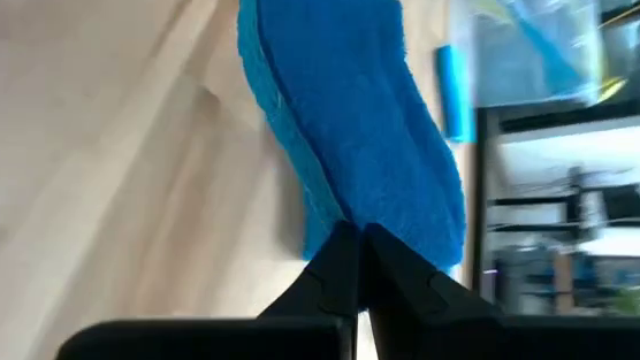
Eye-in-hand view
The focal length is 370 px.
> In this picture, how far from the camera is the surface at 505,272? Report lengths in cm. Round it. Digits only.
298
> Tell me how much more distant the surface at 435,73 is than the surface at 373,31. Report lengths in cm. Round it. Digits only.
28
> Do you think the surface at 542,8 or the surface at 74,235 is closer to the camera?
surface at 74,235
> With the surface at 353,83 as zero, what's the depth of the surface at 424,6? Report lengths in cm. Round it. Digits only.
28
> If you stretched a string from the surface at 424,6 straight to the surface at 542,8, how long would it be? Report lengths in cm. Round it. Digits only.
13
> What is the direct line distance between the surface at 74,235 and the surface at 353,83? Report lengths in cm. Round it. Digits only.
9
